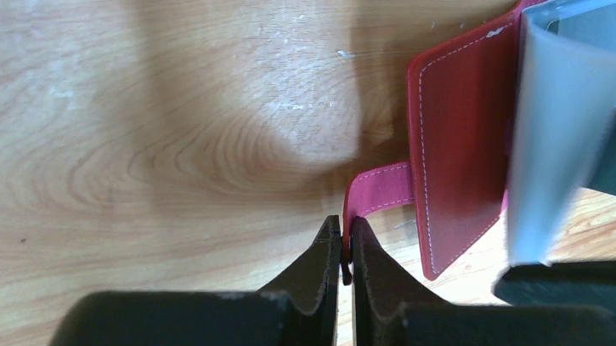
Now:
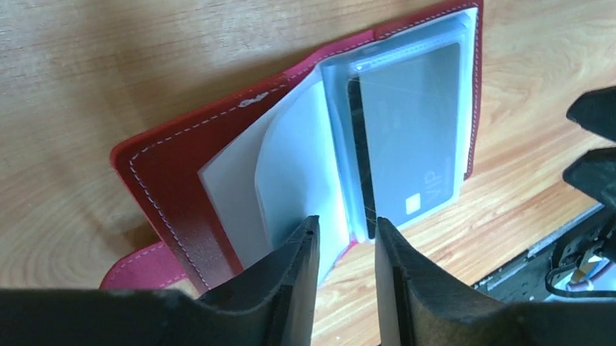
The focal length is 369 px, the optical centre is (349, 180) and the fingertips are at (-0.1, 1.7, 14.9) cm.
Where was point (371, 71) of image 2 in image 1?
[569, 16]
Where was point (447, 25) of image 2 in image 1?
out of view
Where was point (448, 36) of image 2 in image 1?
out of view
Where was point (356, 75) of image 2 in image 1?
[556, 19]
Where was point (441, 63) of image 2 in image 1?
out of view
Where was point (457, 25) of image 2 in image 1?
out of view
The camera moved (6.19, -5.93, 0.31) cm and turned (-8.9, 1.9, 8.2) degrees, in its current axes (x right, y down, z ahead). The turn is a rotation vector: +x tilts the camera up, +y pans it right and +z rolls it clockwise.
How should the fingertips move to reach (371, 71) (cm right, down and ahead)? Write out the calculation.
Same point in image 1: (569, 16)
Lens distortion: small
Without the rotation = (569, 16) rotated by (8.9, -1.9, -8.2) degrees = (541, -87)
Shift in x = 541 − 371 = 170 px
Pixels from centre = 541 − 349 = 192 px
Depth = (focal length × move right − pixels from centre × move ahead) ÷ shift = (369 × 6.19 − 192 × 0.31) ÷ 170 = (2284.11 − 59.52) ÷ 170 = 2224.59 ÷ 170 = 13.1 cm
Right of the camera = (x − centre x) × depth ÷ focal length = (371 − 349) × 13.1 ÷ 369 = 0.8 cm
Down from the camera = (y − centre y) × depth ÷ focal length = (71 − 180) × 13.1 ÷ 369 = -3.9 cm
From the fingertips = (right, down, depth) − fingertips = (0.8, -3.9, 13.1) − (-0.1, 1.7, 14.9) = (0.9, -5.6, -1.8) cm
Between the fingers? no
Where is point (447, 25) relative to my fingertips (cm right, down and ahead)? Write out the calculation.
Same point in image 1: out of view, so can't triangulate
Depth by eye ≈ 14.8 cm
Right of the camera = (x − centre x) × depth ÷ focal length = (447 − 349) × 14.8 ÷ 369 = 3.9 cm
Down from the camera = (y − centre y) × depth ÷ focal length = (25 − 180) × 14.8 ÷ 369 = -6.2 cm
From the fingertips = (right, down, depth) − fingertips = (3.9, -6.2, 14.8) − (-0.1, 1.7, 14.9) = (4.0, -7.9, -0.1) cm
Between the fingers? no
